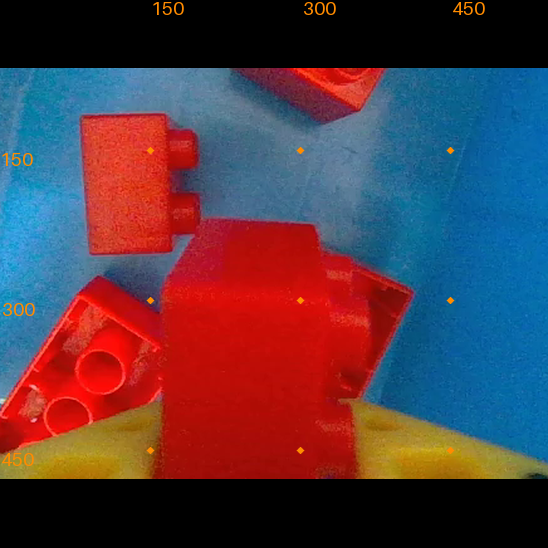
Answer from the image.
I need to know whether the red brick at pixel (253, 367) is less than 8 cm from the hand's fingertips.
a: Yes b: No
a: Yes
